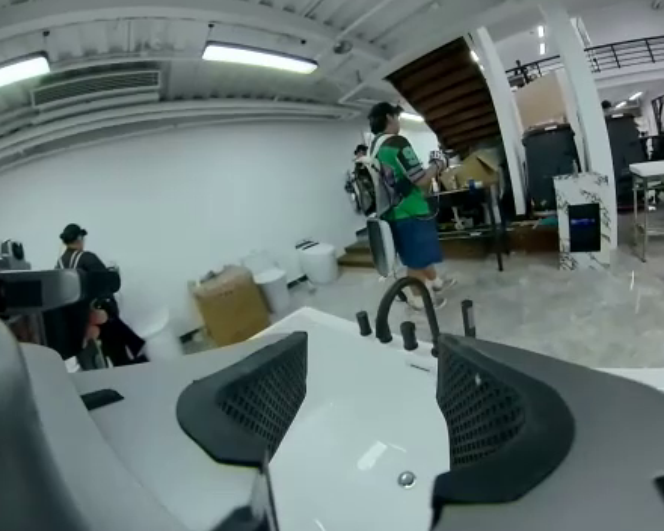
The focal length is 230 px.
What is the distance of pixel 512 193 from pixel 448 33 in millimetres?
2096

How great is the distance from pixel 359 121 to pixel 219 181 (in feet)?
10.629

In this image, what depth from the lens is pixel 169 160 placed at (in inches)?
92.02

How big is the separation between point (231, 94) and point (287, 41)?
4.114ft

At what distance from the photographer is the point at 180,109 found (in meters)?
1.946

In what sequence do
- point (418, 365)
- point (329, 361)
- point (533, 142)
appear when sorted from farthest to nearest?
point (533, 142) → point (329, 361) → point (418, 365)

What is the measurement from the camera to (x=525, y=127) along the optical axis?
251.1 centimetres

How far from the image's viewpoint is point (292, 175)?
3.372 metres

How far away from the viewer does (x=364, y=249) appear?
369.8cm

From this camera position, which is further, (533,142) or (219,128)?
(219,128)

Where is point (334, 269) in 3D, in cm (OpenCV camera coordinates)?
(3.1, 5.5, 322.2)

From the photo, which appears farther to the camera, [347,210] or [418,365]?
[347,210]

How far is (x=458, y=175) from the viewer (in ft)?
7.197

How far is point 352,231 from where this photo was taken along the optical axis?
13.843ft

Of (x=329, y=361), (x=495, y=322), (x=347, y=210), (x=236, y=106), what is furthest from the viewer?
(x=347, y=210)

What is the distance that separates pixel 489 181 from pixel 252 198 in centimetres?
301.8

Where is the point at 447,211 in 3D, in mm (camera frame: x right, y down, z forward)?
(1525, -680, 2701)

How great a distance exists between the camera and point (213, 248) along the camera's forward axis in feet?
9.102

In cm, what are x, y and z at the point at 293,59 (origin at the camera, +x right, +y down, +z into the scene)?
(-44.6, -196.5, 167.0)

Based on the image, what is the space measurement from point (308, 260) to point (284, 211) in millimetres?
834

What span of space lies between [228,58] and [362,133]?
11.366 feet

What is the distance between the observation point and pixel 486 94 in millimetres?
2376

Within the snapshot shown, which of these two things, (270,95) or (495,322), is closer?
(495,322)
